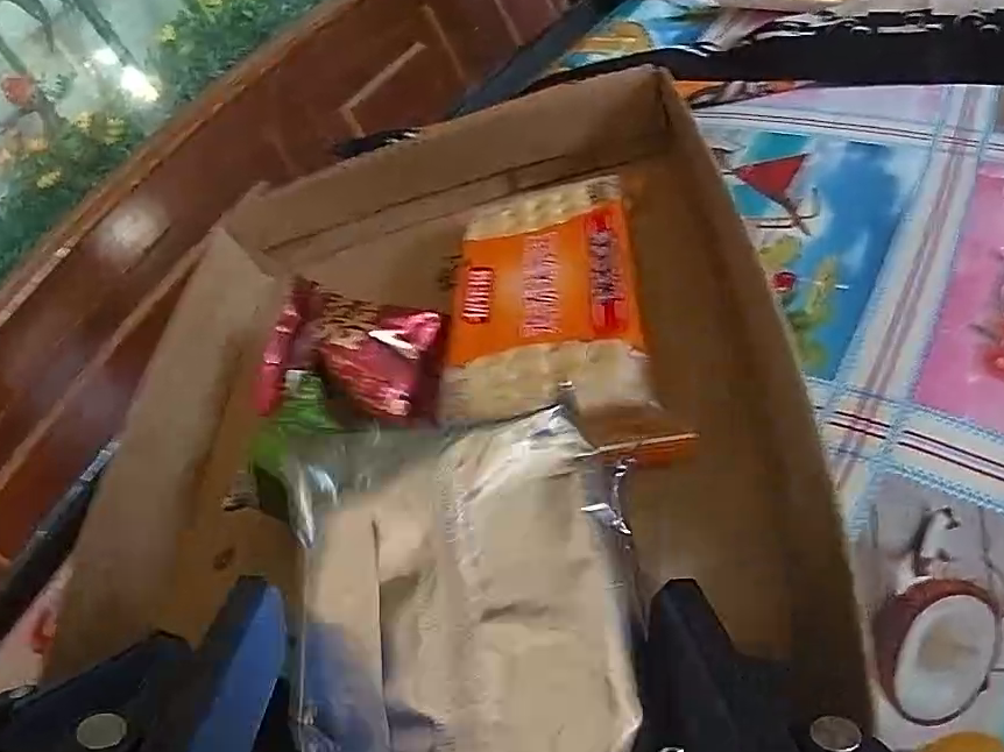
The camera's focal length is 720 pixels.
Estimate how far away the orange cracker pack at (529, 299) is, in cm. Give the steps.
Actual size ≈ 5.4 cm
Edge pixels: (454, 307), (636, 290)
Size in pixels = √((636 - 454)² + (307 - 290)²) = 183 px
Distance = focal length · actual size / size in pixels = 720 · 5.4 / 183 = 21.2 cm
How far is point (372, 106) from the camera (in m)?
1.13
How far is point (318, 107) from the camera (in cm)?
105.6
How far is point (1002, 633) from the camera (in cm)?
11.3
